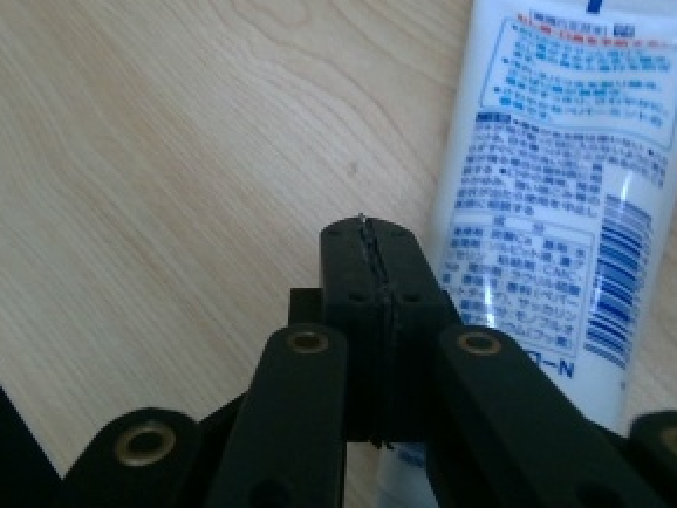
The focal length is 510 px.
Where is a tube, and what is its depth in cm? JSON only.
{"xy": [575, 169], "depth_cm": 10.3}
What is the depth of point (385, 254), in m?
0.091
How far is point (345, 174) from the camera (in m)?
0.137
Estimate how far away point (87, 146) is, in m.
0.152
